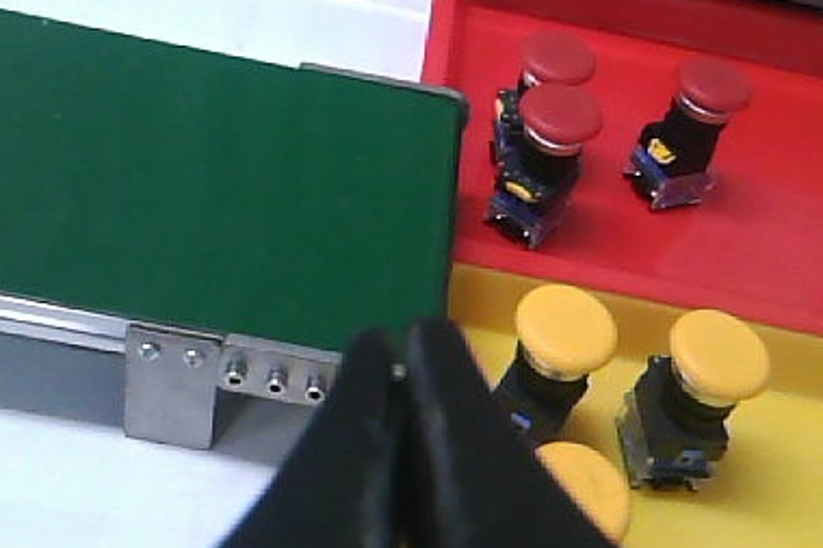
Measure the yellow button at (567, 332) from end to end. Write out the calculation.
Actual span ≈ 3.6 cm
Edge pixels: (542, 287), (590, 372)
Span in the image = √((590 − 542)² + (372 − 287)²) = 98 px
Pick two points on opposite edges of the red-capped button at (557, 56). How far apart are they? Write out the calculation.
Actual span ≈ 3.6 cm
Edge pixels: (522, 53), (595, 61)
Span in the image = √((595 − 522)² + (61 − 53)²) = 73 px
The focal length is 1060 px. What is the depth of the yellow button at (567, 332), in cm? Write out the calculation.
Depth = focal length × actual span ÷ span in the image = 1060 × 3.6 ÷ 98 = 38.9 cm
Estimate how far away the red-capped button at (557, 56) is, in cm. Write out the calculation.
Depth = focal length × actual span ÷ span in the image = 1060 × 3.6 ÷ 73 = 52.3 cm
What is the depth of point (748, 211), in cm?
56.4
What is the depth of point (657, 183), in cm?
54.0
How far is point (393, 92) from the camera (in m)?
0.480
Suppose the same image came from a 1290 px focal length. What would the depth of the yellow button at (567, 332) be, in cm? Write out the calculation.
Depth = focal length × actual span ÷ span in the image = 1290 × 3.6 ÷ 98 = 47.4 cm
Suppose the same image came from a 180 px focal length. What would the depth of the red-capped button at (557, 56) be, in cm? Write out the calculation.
Depth = focal length × actual span ÷ span in the image = 180 × 3.6 ÷ 73 = 8.9 cm
